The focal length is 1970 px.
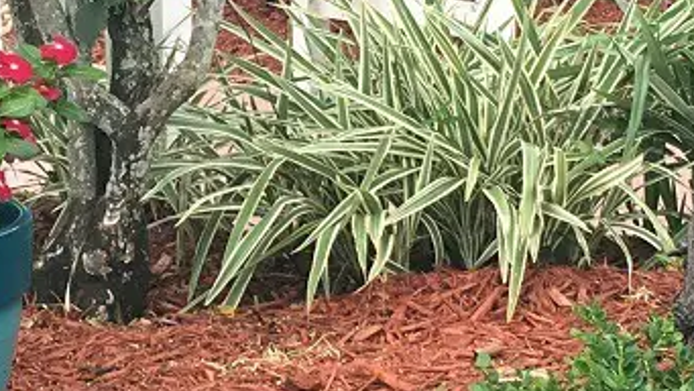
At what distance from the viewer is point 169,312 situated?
4071 millimetres

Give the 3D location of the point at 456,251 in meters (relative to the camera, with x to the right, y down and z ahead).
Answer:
(0.23, 0.12, 4.13)

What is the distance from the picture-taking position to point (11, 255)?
3.17 m

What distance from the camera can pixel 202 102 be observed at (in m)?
5.53

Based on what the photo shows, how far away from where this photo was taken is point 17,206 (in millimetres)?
3306

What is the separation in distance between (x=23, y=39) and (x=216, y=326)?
27.5 inches

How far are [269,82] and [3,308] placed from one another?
1.43 metres

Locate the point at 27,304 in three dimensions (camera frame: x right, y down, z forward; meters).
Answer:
(-0.67, 0.23, 4.08)

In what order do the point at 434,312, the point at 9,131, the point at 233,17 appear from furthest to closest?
the point at 233,17, the point at 434,312, the point at 9,131

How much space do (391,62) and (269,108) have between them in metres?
0.78

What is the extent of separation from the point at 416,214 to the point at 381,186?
0.30 feet

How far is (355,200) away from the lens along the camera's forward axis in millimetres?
3974

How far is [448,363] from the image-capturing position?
359 centimetres

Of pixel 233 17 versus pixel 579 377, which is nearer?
pixel 579 377

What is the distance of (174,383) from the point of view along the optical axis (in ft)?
11.9

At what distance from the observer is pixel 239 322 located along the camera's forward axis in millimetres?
3955

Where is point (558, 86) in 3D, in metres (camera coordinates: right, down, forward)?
(0.46, -0.24, 4.34)

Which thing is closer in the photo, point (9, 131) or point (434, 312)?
point (9, 131)

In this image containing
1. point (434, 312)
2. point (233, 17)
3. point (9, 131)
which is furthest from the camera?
point (233, 17)

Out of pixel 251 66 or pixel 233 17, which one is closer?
pixel 251 66

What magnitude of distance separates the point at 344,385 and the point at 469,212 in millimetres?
637

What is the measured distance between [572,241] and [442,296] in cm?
34

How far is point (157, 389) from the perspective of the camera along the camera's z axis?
3.62 metres
